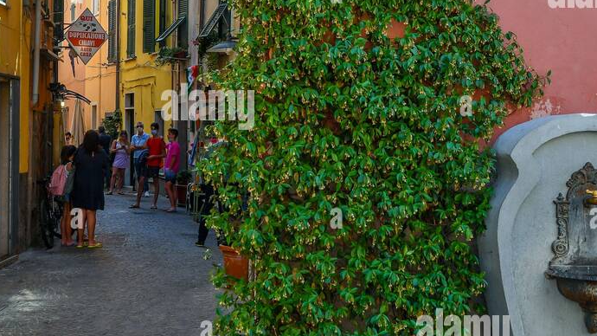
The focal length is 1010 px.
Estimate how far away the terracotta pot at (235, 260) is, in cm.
651.6
